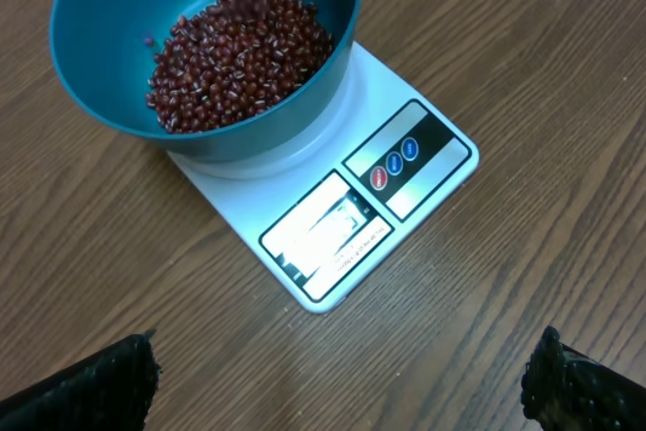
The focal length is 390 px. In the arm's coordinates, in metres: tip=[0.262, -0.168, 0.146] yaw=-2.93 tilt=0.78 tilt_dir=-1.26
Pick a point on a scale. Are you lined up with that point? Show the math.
Scale: pixel (327, 199)
Where the gripper would land if lowered vertically: (371, 353)
Gap right in the image ~ -0.026 m
Gap up in the image ~ 0.093 m
Image right, in the arm's axes = (cos(yaw), sin(yaw)) = (cos(-2.93), sin(-2.93)) = (-0.978, -0.210)
Image up, in the arm's axes = (-sin(yaw), cos(yaw)) = (0.210, -0.978)
Move = gap right * image right + gap up * image up = -0.026 * (-0.978, -0.210) + 0.093 * (0.210, -0.978) = (0.045, -0.085) m
New position = tip + move = (0.262, -0.168) + (0.045, -0.085) = (0.307, -0.253) m
Distance to move = sqrt(0.045**2 + (-0.085)**2) = 0.096 m
Lined up (within 0.02 m)? 0.096 >= 0.02, so no
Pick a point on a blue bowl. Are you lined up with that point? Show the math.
Blue bowl: pixel (98, 28)
Where the gripper would land if lowered vertically: (371, 353)
Gap right in the image ~ -0.154 m
Gap up in the image ~ 0.178 m
Image right, in the arm's axes = (cos(yaw), sin(yaw)) = (cos(-2.93), sin(-2.93)) = (-0.978, -0.210)
Image up, in the arm's axes = (-sin(yaw), cos(yaw)) = (0.210, -0.978)
Move = gap right * image right + gap up * image up = -0.154 * (-0.978, -0.210) + 0.178 * (0.210, -0.978) = (0.188, -0.142) m
New position = tip + move = (0.262, -0.168) + (0.188, -0.142) = (0.450, -0.310) m
Distance to move = sqrt(0.188**2 + (-0.142)**2) = 0.236 m
Lined up (within 0.02 m)? 0.236 >= 0.02, so no
